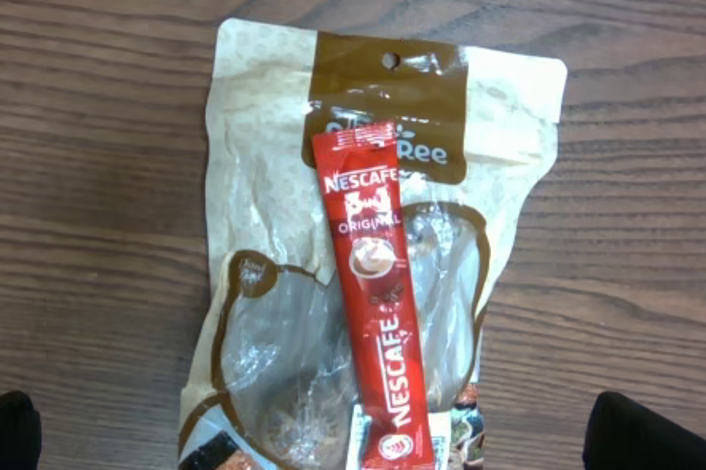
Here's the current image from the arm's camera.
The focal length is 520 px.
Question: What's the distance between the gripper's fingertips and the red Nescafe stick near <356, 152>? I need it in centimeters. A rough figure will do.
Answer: 13 centimeters

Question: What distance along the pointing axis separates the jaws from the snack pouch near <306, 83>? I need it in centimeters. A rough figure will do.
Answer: 15 centimeters

